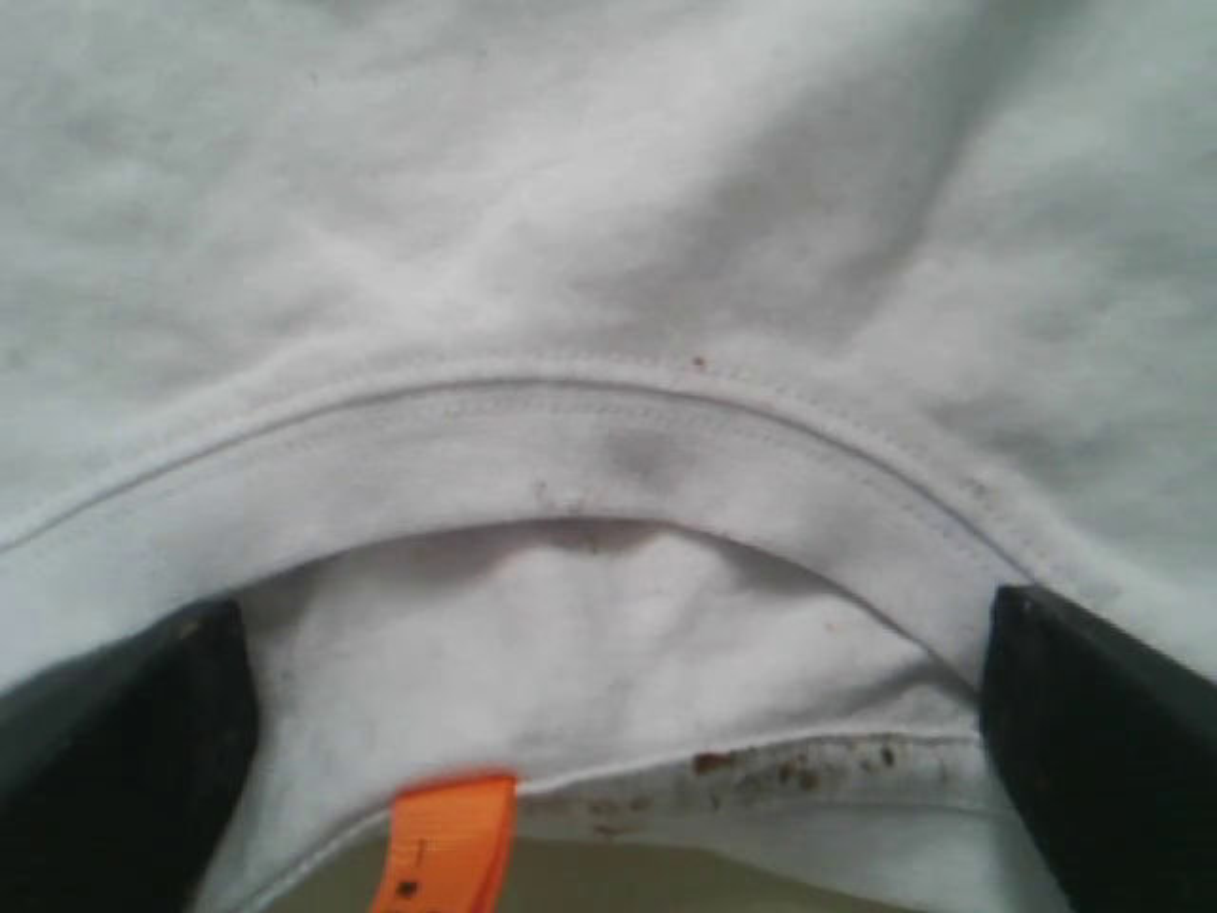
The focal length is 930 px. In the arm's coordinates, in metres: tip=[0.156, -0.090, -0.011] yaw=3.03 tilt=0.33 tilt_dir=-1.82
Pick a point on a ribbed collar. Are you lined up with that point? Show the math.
Ribbed collar: pixel (573, 447)
Spot straight below the gripper: (618, 663)
Offset right in the picture ≈ -0.006 m
Offset up in the picture ≈ 0.027 m
Picture right, in the arm's axes = (cos(yaw), sin(yaw)) = (cos(3.03), sin(3.03)) = (-0.994, 0.111)
Picture up, in the arm's axes = (-sin(yaw), cos(yaw)) = (-0.111, -0.994)
Move = offset right × picture right + offset up × picture up = -0.006 × (-0.994, 0.111) + 0.027 × (-0.111, -0.994) = (0.003, -0.028) m
Goal = tip + move = (0.156, -0.090) + (0.003, -0.028) = (0.159, -0.118) m
Distance to move = √(0.003² + (-0.028)²) = 0.028 m
Lined up (within 0.02 m)? 0.028 ≥ 0.02, so no
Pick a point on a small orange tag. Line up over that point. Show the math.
Small orange tag: pixel (453, 841)
Spot straight below the gripper: (618, 663)
Offset right in the picture ≈ -0.019 m
Offset up in the picture ≈ -0.015 m
Picture right, in the arm's axes = (cos(yaw), sin(yaw)) = (cos(3.03), sin(3.03)) = (-0.994, 0.111)
Picture up, in the arm's axes = (-sin(yaw), cos(yaw)) = (-0.111, -0.994)
Move = offset right × picture right + offset up × picture up = -0.019 × (-0.994, 0.111) + (-0.015) × (-0.111, -0.994) = (0.021, 0.013) m
Goal = tip + move = (0.156, -0.090) + (0.021, 0.013) = (0.177, -0.077) m
Distance to move = √(0.021² + 0.013²) = 0.025 m
Lined up before the move (within 0.02 m)? 0.025 ≥ 0.02, so no
